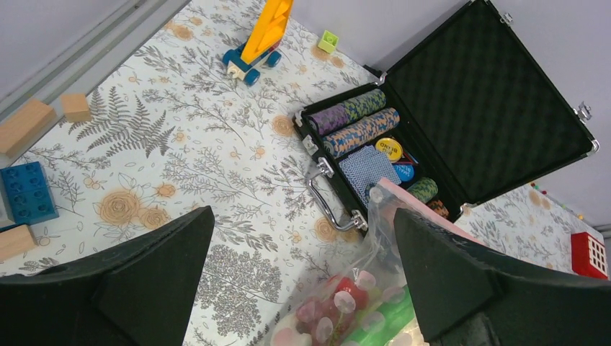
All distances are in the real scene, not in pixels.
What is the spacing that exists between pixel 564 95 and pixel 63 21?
2.729ft

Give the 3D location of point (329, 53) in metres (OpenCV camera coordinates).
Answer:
(0.046, -0.248, 0.626)

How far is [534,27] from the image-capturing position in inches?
19.69

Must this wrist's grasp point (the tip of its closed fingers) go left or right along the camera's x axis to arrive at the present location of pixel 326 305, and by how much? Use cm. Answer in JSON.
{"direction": "right", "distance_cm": 2.6}

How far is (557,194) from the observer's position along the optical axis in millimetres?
786

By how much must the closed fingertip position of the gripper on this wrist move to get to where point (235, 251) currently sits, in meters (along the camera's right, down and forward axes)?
(-0.092, 0.080, 0.260)

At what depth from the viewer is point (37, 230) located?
0.332 meters

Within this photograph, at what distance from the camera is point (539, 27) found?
496 millimetres

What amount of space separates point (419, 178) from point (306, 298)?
1.005 ft

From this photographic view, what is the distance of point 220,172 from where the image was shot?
1.447 ft

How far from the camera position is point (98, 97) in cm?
41.0

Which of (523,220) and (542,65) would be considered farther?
(523,220)

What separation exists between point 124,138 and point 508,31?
581 millimetres

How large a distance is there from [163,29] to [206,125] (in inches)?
7.12

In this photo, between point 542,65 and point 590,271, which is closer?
point 542,65

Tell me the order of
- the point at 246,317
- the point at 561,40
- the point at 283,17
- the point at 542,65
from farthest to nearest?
the point at 542,65 → the point at 561,40 → the point at 283,17 → the point at 246,317

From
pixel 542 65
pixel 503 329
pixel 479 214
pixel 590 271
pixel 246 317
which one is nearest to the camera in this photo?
pixel 503 329

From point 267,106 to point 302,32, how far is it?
20.8cm

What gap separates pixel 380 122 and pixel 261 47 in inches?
9.33

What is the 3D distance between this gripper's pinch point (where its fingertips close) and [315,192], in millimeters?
335

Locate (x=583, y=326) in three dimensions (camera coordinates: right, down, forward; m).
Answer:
(0.046, 0.025, 0.051)

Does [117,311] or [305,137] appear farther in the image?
[305,137]

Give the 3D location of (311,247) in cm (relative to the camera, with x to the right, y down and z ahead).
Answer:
(0.7, 10.4, 45.5)

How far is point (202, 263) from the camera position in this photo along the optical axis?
13.6 cm

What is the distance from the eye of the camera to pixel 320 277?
1.455 feet

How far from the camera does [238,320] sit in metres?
0.380

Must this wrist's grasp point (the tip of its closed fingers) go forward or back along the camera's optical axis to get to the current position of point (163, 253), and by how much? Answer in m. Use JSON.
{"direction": "back", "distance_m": 0.051}
